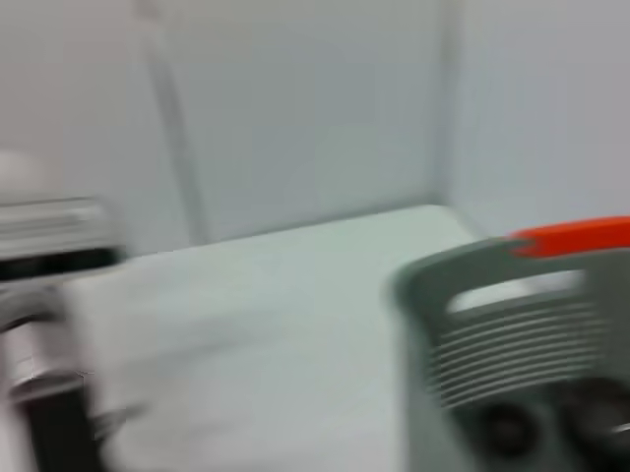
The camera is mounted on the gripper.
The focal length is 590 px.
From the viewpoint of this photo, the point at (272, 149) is 74.6 cm away.
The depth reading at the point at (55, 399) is 38.1 cm.
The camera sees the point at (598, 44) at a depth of 50.0 cm.
